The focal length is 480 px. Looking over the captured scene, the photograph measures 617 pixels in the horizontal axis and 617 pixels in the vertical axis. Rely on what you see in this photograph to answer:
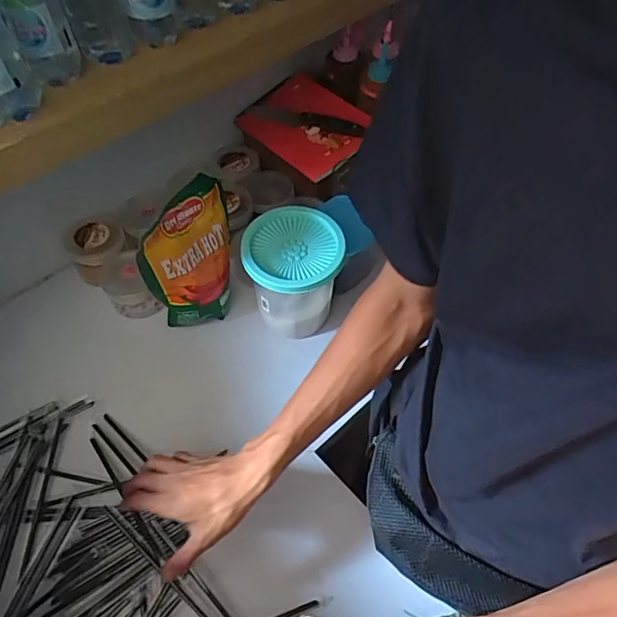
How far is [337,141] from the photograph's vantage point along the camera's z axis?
0.779 meters

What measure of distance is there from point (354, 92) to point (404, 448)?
64.8 centimetres

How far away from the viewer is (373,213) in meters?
0.422

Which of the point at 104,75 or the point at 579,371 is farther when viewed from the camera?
the point at 104,75

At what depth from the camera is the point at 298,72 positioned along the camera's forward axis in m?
0.866

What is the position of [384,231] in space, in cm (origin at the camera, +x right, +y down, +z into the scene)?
(6.7, -6.7, 42.4)

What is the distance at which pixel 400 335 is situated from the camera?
479 mm

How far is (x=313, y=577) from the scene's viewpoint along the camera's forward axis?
54.1 centimetres

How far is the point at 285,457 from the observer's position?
0.477 meters

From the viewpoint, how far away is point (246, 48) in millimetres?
624

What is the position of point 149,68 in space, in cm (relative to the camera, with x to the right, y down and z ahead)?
(-19.3, -29.2, 59.1)

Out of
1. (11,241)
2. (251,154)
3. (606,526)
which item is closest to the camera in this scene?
(606,526)

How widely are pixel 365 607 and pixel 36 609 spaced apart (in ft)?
1.184

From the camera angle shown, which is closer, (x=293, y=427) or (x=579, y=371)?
(x=579, y=371)

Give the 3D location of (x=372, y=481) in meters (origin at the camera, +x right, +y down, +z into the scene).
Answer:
(0.067, 0.181, 0.501)

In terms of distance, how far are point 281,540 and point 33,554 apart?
28.9cm

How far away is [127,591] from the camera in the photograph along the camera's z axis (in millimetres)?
525

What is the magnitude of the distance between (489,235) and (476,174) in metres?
0.036

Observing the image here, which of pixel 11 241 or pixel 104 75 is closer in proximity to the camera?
pixel 104 75

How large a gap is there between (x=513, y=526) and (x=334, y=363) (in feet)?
0.694

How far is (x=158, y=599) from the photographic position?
1.725ft

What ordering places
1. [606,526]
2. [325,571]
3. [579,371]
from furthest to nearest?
[325,571], [606,526], [579,371]

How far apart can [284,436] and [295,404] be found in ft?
0.109
